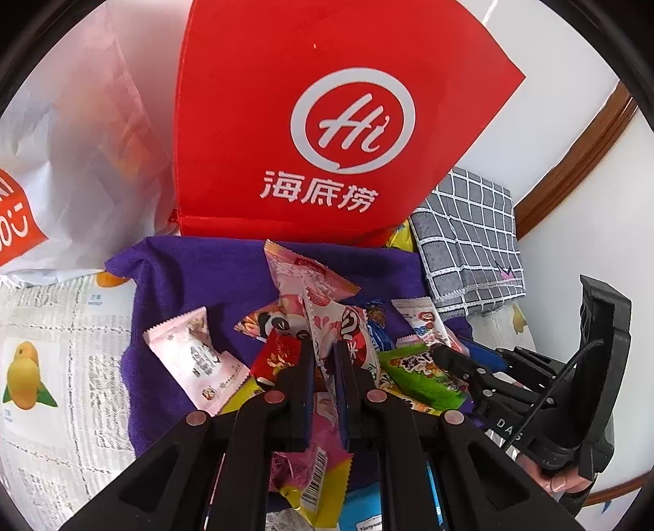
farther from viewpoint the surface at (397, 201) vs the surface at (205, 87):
surface at (397, 201)
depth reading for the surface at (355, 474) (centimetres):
14.7
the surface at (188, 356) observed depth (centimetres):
15.2
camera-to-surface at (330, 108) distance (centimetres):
12.5
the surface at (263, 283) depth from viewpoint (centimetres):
22.7
